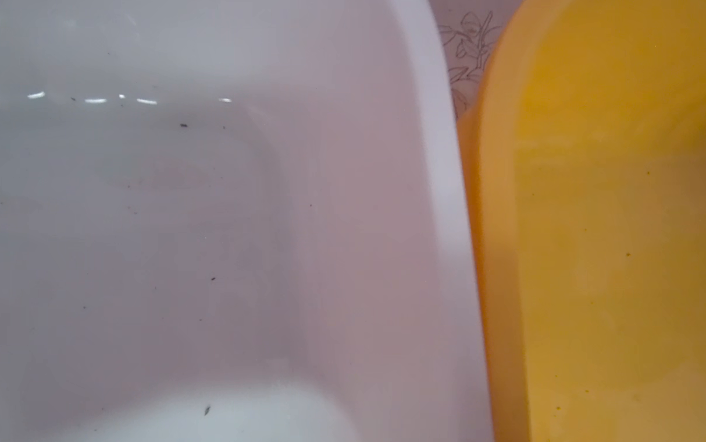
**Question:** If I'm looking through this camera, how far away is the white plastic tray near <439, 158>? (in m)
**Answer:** approx. 0.079 meters

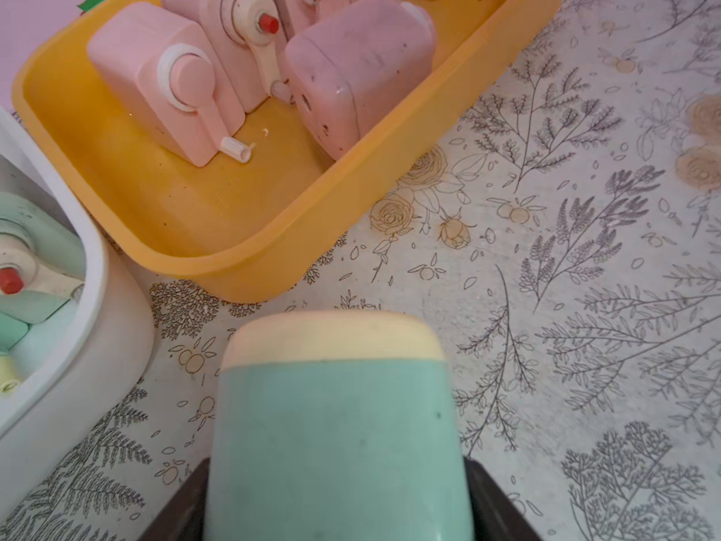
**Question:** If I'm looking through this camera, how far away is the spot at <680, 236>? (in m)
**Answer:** approx. 0.200 meters

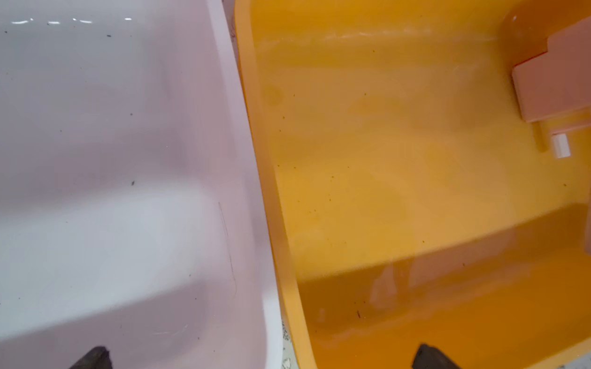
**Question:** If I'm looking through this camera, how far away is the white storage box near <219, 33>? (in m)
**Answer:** approx. 0.144 meters

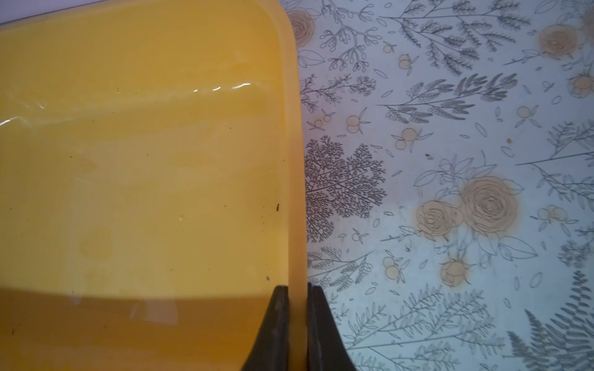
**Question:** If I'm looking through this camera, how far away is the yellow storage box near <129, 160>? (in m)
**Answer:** approx. 0.192 meters

